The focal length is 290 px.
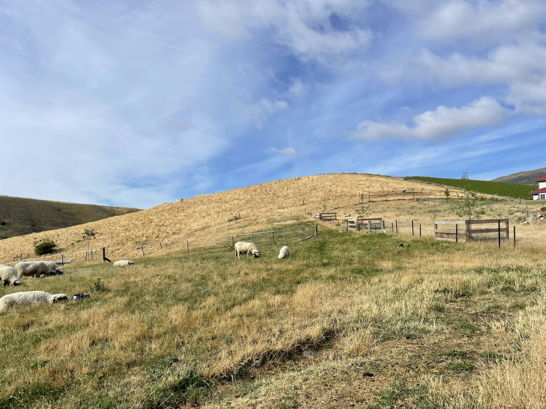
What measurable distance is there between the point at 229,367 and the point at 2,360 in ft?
15.1

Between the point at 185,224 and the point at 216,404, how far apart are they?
5710 centimetres

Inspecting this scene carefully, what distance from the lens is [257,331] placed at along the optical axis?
20.9 feet

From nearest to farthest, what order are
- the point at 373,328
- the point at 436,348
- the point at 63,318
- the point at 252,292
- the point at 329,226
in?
the point at 436,348 < the point at 373,328 < the point at 63,318 < the point at 252,292 < the point at 329,226

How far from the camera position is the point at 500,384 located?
3545 mm

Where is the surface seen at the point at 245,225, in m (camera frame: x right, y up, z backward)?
(-4.16, -3.22, -44.06)

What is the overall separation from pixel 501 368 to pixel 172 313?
6974 mm

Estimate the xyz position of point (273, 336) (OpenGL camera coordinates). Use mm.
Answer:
(10, -2762, -6126)

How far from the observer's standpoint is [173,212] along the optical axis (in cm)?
6919

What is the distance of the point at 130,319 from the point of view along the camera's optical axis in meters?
7.55

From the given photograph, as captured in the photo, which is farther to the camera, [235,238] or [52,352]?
[235,238]

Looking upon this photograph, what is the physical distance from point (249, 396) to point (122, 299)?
725 centimetres

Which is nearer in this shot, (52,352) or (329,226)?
(52,352)

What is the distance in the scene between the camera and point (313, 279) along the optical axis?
11449 mm

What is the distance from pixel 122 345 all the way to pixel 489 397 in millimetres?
6278

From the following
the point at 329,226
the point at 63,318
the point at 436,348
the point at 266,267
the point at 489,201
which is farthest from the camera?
the point at 489,201

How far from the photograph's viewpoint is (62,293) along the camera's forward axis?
11554 millimetres

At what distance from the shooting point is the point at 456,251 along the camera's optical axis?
15.1 m

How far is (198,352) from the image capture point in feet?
18.5

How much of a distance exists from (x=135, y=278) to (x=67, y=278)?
14.2 ft

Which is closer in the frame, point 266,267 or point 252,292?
point 252,292

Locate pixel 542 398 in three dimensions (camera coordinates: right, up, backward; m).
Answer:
(2.87, -2.08, -3.12)

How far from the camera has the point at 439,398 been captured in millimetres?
3584
